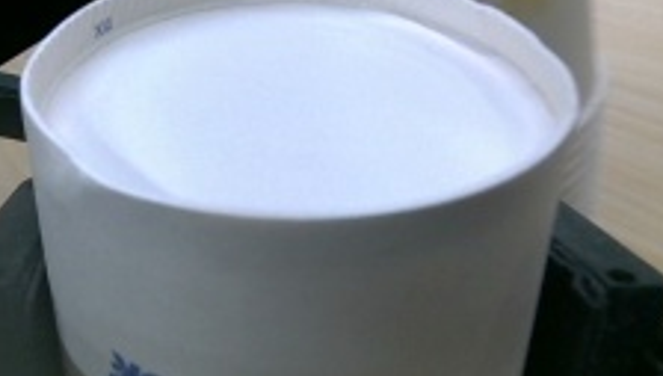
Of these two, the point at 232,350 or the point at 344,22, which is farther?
the point at 344,22

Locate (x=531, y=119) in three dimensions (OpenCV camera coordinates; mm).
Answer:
(20, -7, 71)

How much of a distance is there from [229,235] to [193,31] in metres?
0.041

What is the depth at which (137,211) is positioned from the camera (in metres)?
0.053

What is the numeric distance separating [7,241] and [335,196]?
0.041 meters

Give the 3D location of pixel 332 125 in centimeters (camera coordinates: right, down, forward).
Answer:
(0.0, -0.7, 6.9)

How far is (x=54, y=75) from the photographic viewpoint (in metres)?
0.070

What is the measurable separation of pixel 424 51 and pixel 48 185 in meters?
0.047

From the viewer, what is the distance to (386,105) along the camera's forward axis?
73 millimetres

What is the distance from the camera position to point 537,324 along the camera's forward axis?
0.087 metres

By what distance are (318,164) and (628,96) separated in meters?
0.287

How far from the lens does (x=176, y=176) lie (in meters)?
0.061

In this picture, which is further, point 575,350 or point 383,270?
point 575,350

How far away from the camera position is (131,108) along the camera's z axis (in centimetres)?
6.9

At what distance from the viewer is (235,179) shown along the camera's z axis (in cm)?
6.1

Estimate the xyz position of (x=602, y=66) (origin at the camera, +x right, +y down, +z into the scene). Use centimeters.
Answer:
(12.7, -5.9, 33.3)

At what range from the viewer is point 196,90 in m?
0.073

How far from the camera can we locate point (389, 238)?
5.5 centimetres

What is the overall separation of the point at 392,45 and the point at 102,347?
5.0 cm

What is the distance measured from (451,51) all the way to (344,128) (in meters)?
0.021
